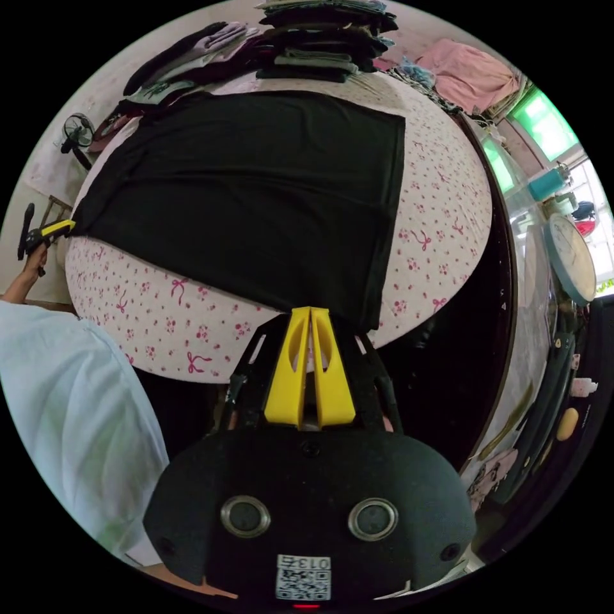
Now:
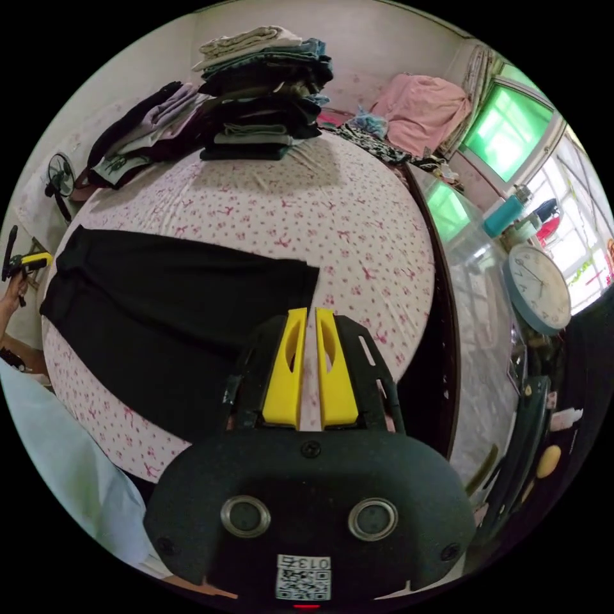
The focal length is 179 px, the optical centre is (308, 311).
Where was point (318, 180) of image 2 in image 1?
[385, 102]
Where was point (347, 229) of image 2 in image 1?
[419, 142]
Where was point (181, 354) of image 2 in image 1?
[267, 208]
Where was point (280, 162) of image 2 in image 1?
[344, 84]
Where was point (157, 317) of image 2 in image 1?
[234, 179]
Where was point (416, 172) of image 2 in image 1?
[469, 121]
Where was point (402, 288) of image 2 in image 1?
[469, 199]
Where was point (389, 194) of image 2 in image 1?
[448, 130]
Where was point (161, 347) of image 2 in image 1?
[240, 203]
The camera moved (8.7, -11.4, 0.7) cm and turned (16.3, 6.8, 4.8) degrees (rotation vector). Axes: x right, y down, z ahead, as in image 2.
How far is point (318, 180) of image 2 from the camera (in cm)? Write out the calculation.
Match in image 1: (385, 102)
Lens distortion: too large to triangulate
Depth ≈ 36.3 cm
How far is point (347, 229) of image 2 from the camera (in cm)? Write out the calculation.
Match in image 1: (419, 142)
Lens distortion: too large to triangulate
Depth ≈ 30.9 cm
